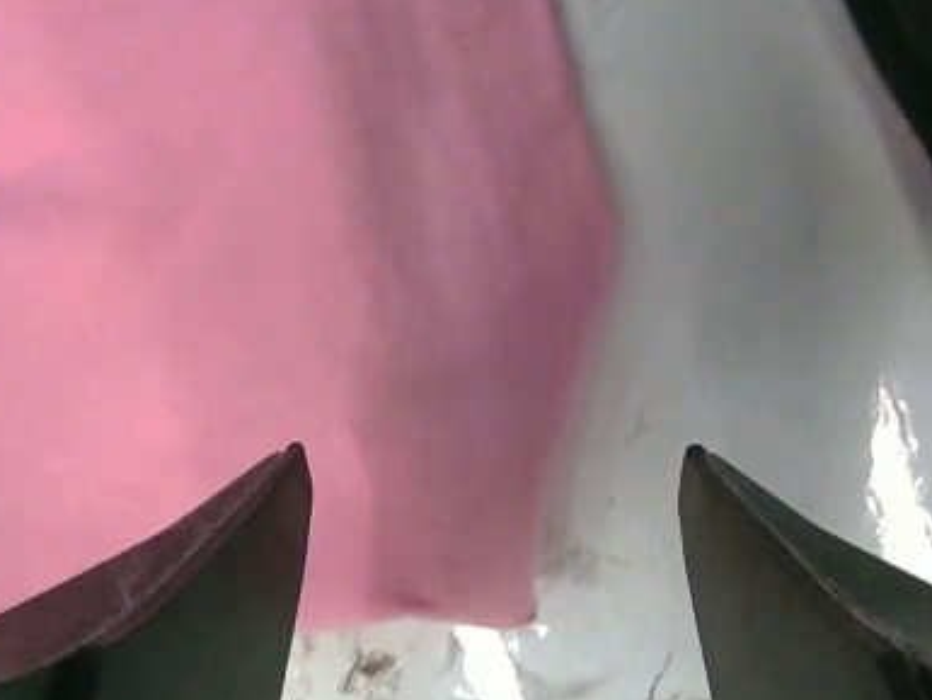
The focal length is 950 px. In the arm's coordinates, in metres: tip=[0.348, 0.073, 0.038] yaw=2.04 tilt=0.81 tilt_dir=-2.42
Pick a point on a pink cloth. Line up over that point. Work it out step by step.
Pink cloth: pixel (160, 158)
Going straight down, the gripper lands at: (529, 444)
Offset right in the picture: about -0.073 m
Offset up in the picture: about 0.054 m
Picture right, in the arm's axes = (cos(yaw), sin(yaw)) = (cos(2.04), sin(2.04)) = (-0.452, 0.892)
Picture up, in the arm's axes = (-sin(yaw), cos(yaw)) = (-0.892, -0.452)
Move = offset right * picture right + offset up * picture up = -0.073 * (-0.452, 0.892) + 0.054 * (-0.892, -0.452) = (-0.015, -0.090) m
Goal = tip + move = (0.348, 0.073) + (-0.015, -0.090) = (0.333, -0.017) m
Length of the move = sqrt((-0.015)^2 + (-0.090)^2) = 0.091 m
Already lined up (within 0.02 m)? 0.091 >= 0.02, so no
